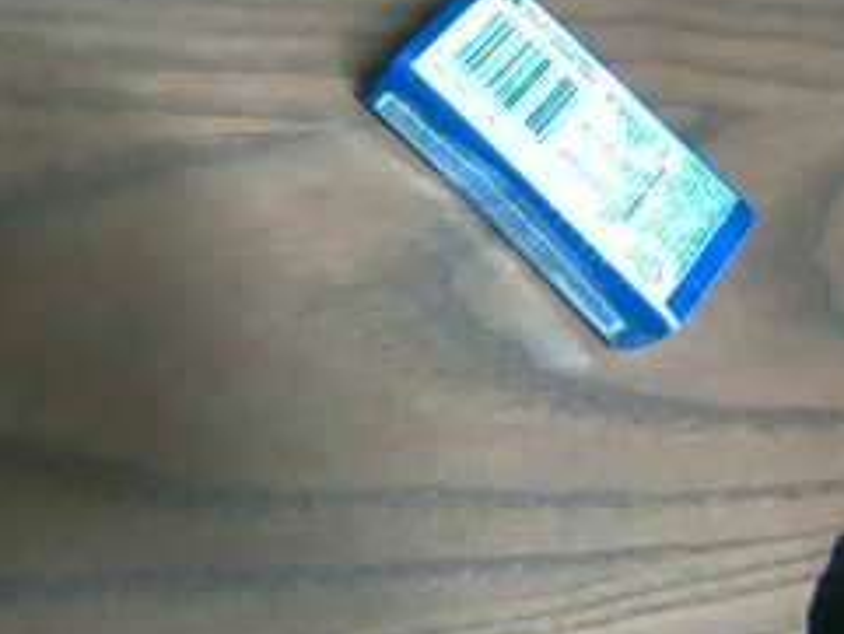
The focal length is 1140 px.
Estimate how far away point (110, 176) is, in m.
0.217
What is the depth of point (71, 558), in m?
0.190
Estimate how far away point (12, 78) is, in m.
0.218
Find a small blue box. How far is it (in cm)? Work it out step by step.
Position in the image: (506, 103)
Opposite edges: (433, 28), (700, 296)
Size in pixels = sqrt((700 - 433)^2 + (296 - 28)^2) = 378 px
Actual size: about 7.4 cm
Depth = focal length * actual size / size in pixels = 1140 * 7.4 / 378 = 22.3 cm
